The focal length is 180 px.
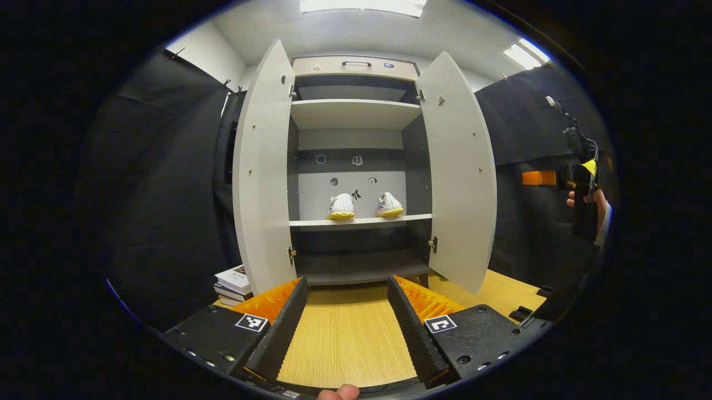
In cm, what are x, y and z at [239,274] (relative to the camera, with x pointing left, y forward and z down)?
(42.9, 50.7, 31.0)

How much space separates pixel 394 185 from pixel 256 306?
2.560ft

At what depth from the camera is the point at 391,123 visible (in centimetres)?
65.2

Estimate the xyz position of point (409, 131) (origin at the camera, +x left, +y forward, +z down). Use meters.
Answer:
(-0.226, 0.654, -0.324)

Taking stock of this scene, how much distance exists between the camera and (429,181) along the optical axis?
0.545 m

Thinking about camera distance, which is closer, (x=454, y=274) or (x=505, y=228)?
(x=454, y=274)

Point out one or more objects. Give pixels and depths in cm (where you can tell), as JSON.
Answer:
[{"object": "wooden tabletop", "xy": [345, 339]}, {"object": "black cloth wall", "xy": [534, 133]}, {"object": "shoe cabinet", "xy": [356, 66], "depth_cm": 49.8}]

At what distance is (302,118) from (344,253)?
0.663m

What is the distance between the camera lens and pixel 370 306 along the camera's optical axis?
19.92 inches

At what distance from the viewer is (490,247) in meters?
0.284

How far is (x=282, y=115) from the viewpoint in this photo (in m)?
0.425

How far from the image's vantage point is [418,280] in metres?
0.651

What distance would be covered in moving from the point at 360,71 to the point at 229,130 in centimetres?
85.0

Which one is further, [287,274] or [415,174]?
[415,174]

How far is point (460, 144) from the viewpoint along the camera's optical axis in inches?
14.19

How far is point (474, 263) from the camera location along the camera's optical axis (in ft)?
1.069

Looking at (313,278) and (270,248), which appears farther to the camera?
(313,278)

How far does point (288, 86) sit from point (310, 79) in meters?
0.145
